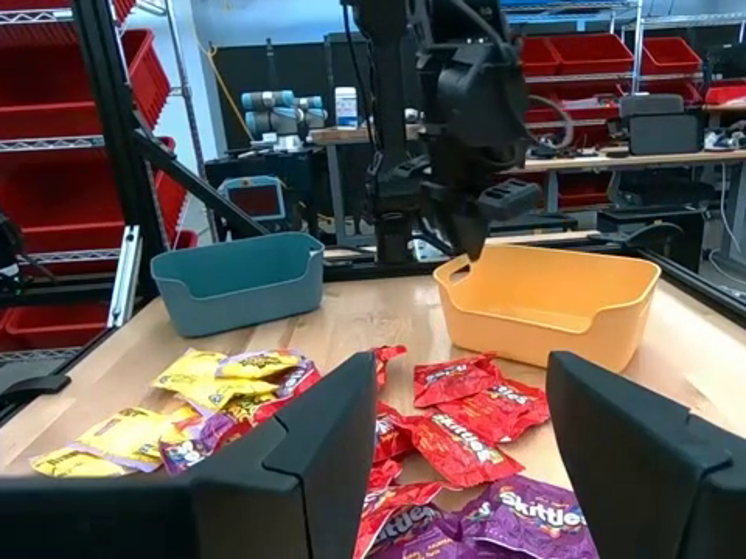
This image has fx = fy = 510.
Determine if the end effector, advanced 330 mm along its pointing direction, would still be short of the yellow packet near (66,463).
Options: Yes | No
No
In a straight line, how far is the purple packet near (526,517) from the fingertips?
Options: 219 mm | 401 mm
219 mm
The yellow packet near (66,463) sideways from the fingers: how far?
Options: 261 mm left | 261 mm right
261 mm left
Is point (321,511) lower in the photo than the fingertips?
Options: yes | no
yes
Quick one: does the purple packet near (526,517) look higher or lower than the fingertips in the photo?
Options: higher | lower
lower
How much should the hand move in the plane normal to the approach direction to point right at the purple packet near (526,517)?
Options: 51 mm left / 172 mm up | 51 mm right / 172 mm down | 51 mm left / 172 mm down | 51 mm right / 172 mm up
51 mm right / 172 mm down
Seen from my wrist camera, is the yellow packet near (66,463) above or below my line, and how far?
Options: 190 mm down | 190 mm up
190 mm down
